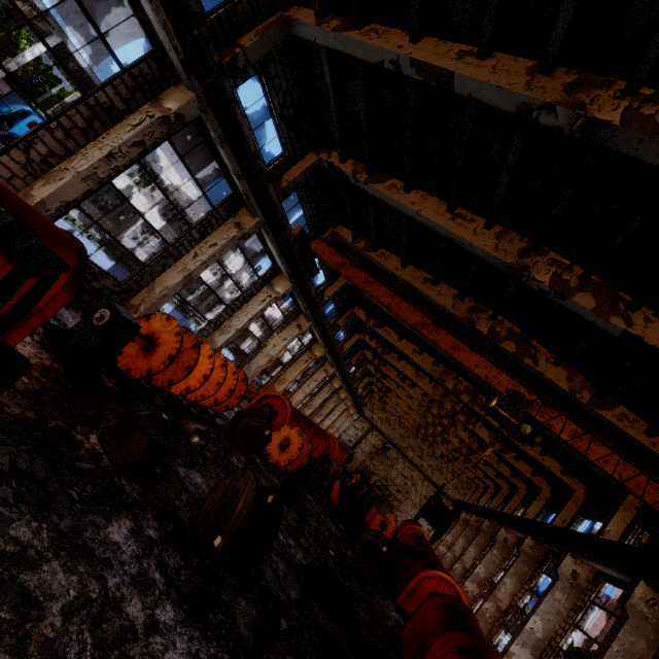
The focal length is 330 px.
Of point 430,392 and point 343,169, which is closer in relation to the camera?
point 343,169

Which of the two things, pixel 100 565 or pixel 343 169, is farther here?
pixel 343 169

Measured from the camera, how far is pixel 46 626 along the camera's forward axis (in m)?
3.13

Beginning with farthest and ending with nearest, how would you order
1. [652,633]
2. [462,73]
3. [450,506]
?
[450,506] → [652,633] → [462,73]

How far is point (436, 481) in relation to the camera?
43406 mm

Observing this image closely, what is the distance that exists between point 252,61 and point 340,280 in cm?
1300

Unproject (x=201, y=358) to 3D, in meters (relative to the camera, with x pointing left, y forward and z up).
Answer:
(4.13, 10.62, -0.95)

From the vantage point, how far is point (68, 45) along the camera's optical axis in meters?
19.1

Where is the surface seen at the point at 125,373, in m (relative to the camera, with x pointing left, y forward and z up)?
(5.44, 8.77, -1.16)

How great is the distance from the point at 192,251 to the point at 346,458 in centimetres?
3636

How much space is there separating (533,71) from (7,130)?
3014 cm

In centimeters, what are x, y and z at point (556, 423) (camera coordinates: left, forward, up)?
(-746, 1083, -310)

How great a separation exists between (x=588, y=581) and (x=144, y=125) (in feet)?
71.5

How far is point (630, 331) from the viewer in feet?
27.4

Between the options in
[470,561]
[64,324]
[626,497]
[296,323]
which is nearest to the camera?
[64,324]

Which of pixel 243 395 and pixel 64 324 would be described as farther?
pixel 243 395

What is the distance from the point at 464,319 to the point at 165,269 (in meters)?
12.0

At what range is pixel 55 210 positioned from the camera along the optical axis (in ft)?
25.9

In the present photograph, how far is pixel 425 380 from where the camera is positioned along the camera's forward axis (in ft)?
87.2

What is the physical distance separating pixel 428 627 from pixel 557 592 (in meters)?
7.80

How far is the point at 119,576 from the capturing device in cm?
417

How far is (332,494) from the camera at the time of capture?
1866cm

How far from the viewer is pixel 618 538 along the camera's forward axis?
13547 millimetres
